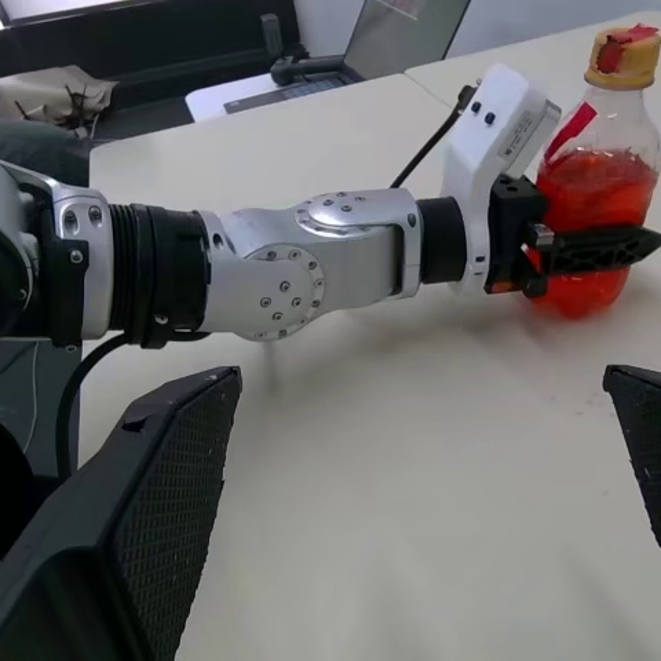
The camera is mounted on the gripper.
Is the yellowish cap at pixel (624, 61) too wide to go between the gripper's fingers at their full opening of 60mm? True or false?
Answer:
False.
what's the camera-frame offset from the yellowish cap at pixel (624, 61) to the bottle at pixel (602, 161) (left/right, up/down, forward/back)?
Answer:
1mm left / 41mm down / 22mm forward.
